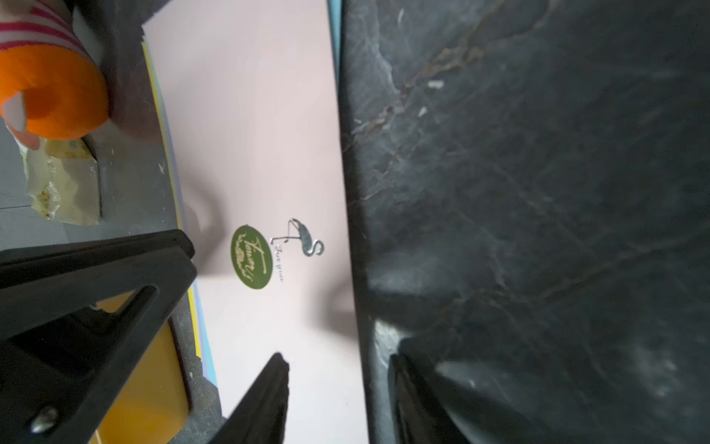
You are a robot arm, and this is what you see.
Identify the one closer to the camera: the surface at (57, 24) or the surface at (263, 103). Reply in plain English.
That's the surface at (263, 103).

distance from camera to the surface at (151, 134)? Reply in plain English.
I'd say 18.6 centimeters.

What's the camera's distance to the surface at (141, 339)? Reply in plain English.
It's roughly 10.6 centimeters from the lens.

